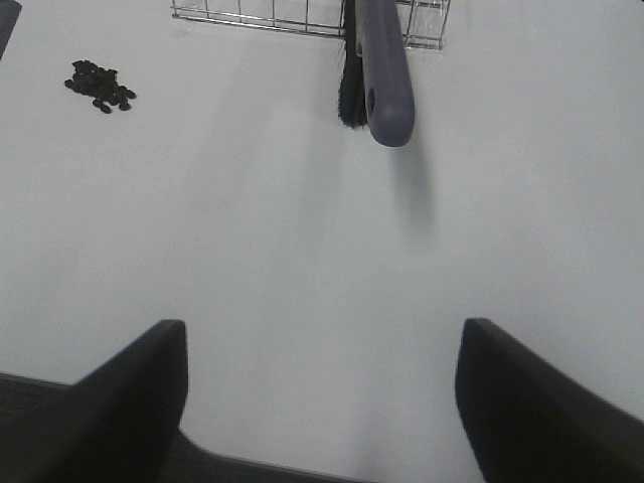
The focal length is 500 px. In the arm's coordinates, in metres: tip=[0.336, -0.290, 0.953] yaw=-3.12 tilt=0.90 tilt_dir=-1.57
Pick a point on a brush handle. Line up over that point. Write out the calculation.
Brush handle: pixel (388, 69)
Spot straight below the gripper: (304, 459)
Offset right in the picture ≈ 0.048 m
Offset up in the picture ≈ 0.204 m
Picture right, in the arm's axes = (cos(yaw), sin(yaw)) = (cos(-3.12), sin(-3.12)) = (-1.000, -0.022)
Picture up, in the arm's axes = (-sin(yaw), cos(yaw)) = (0.022, -1.000)
Move = offset right · picture right + offset up · picture up = 0.048 · (-1.000, -0.022) + 0.204 · (0.022, -1.000) = (-0.044, -0.205) m
Target = tip + move = (0.336, -0.290) + (-0.044, -0.205) = (0.292, -0.495) m
Length of the move = √((-0.044)² + (-0.205)²) = 0.210 m
Lined up before moving (within 0.02 m)? 0.210 ≥ 0.02, so no
